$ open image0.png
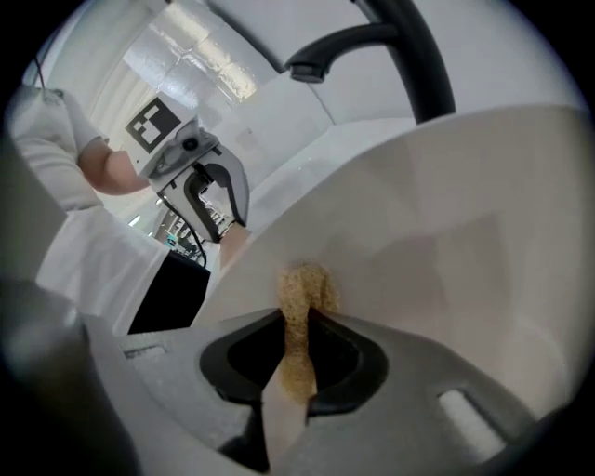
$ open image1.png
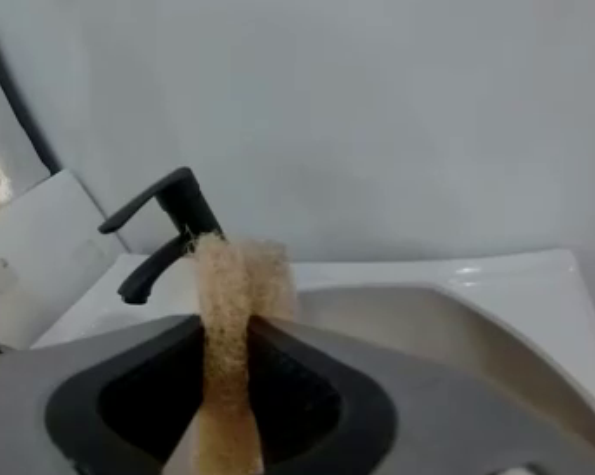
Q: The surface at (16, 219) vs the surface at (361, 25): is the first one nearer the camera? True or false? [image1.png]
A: false
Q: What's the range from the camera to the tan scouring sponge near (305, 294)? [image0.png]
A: ~4 inches
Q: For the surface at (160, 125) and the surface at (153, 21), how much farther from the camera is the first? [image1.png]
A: ~4 inches
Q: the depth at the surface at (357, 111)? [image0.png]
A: ~10 inches
